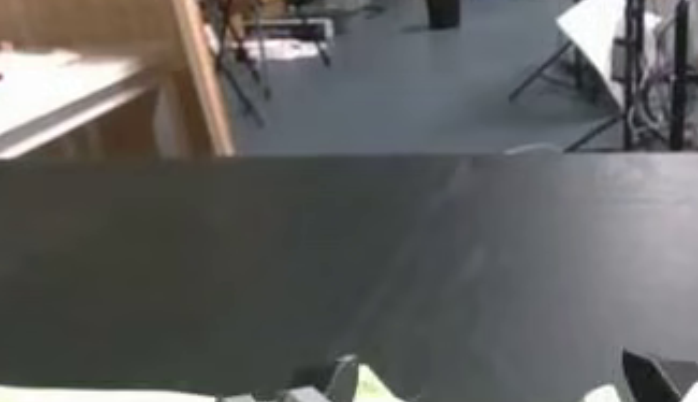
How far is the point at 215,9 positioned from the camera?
15.138 feet

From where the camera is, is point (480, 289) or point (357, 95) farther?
point (357, 95)

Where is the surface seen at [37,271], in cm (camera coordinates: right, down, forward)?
(-21.2, 4.9, 52.7)

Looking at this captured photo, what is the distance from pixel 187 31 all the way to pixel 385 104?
2.60 metres

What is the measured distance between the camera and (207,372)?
385 mm

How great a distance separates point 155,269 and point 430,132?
2777mm

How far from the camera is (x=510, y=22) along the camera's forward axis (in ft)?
16.96

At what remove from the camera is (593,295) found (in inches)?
15.25

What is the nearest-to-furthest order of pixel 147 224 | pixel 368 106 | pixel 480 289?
pixel 480 289 → pixel 147 224 → pixel 368 106

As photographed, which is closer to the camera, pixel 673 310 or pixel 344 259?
pixel 673 310

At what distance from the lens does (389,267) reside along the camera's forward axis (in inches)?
17.85

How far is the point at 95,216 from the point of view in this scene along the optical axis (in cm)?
60.1

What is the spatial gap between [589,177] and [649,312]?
183mm

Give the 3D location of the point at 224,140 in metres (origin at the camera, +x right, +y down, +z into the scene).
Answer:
(-0.208, -0.103, 1.263)

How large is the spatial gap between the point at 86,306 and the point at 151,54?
0.89 m

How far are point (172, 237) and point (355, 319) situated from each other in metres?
0.20

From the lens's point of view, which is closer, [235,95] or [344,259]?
[344,259]

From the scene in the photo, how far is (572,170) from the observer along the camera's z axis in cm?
54.4

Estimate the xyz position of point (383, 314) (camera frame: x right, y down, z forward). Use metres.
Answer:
(0.021, 0.065, 0.406)

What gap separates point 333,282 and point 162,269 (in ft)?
0.42

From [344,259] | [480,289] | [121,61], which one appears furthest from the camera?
[121,61]

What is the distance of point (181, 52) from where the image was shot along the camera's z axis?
1223 mm

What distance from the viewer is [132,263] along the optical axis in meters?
0.52
